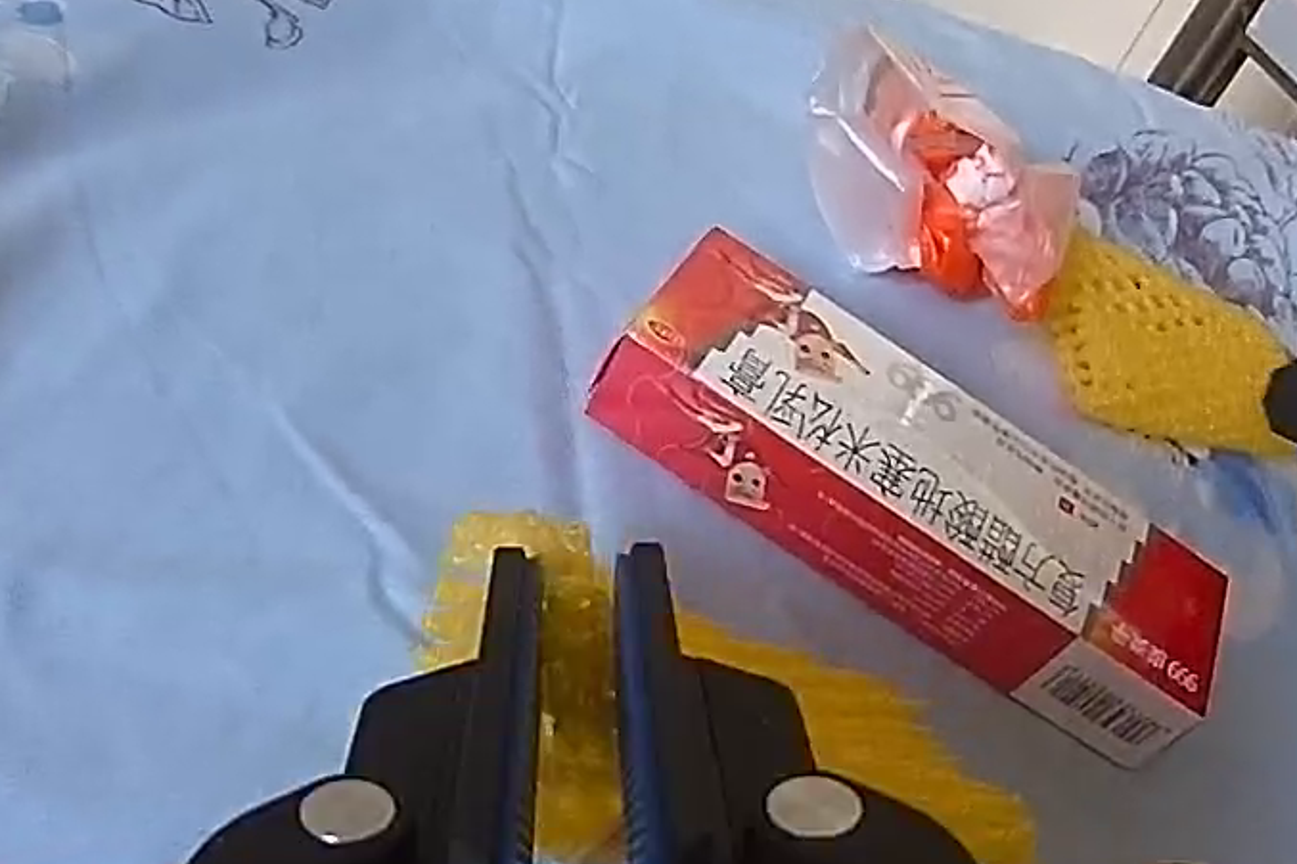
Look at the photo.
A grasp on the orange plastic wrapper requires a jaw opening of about 0.067 metres.
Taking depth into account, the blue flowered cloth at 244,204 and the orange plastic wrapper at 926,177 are 0.155 metres apart.
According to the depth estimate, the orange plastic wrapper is 0.271 metres from the camera.
